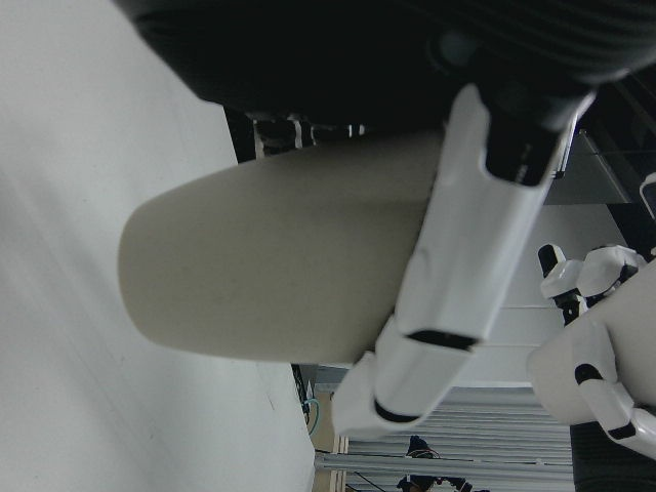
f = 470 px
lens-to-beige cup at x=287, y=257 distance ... 113 mm
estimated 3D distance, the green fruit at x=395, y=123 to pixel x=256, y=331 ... no green fruit visible
